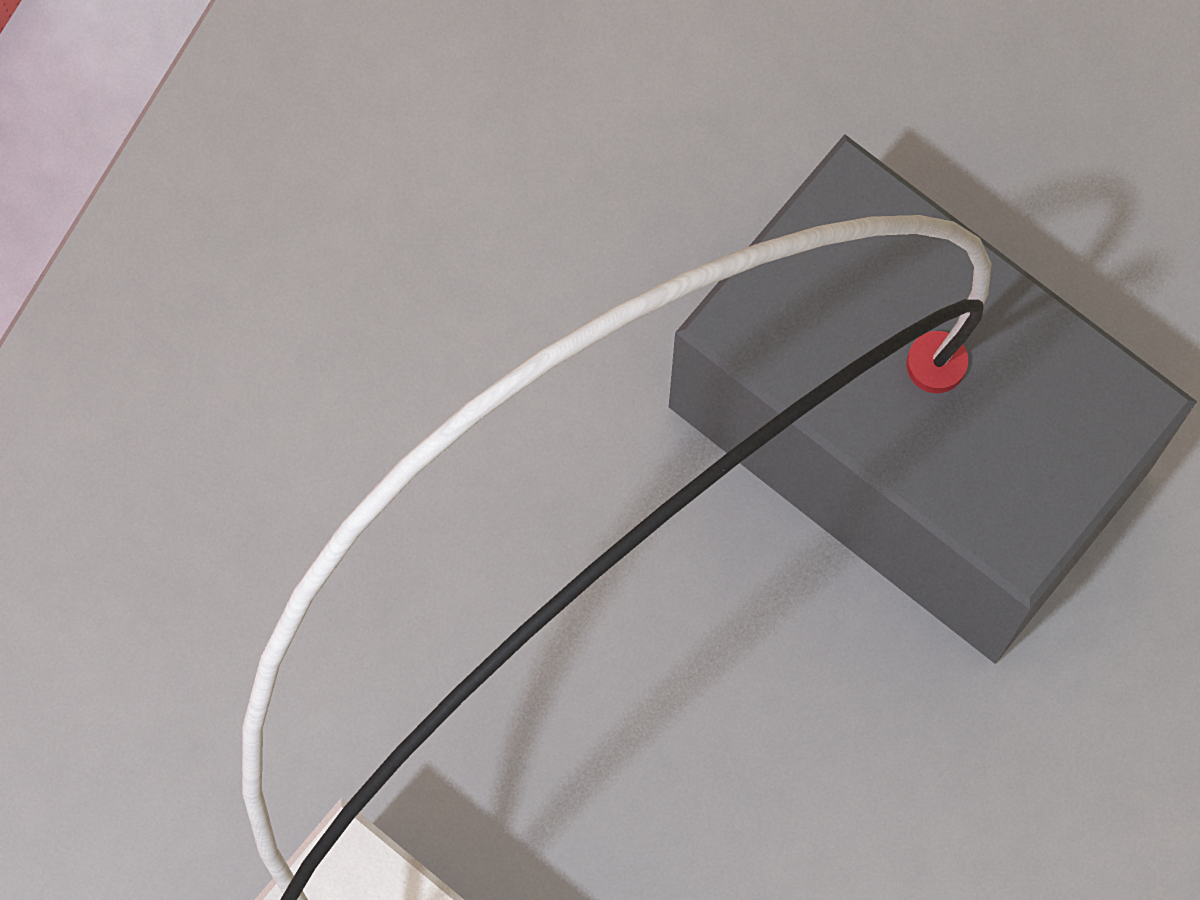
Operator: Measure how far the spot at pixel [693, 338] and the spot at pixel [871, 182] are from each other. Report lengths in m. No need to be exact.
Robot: 0.07 m
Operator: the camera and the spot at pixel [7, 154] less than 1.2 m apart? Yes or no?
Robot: no
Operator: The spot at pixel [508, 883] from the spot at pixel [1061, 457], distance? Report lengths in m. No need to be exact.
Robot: 0.20 m
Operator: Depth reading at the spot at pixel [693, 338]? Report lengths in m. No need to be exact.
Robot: 0.85 m
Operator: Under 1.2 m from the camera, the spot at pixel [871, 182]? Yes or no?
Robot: yes
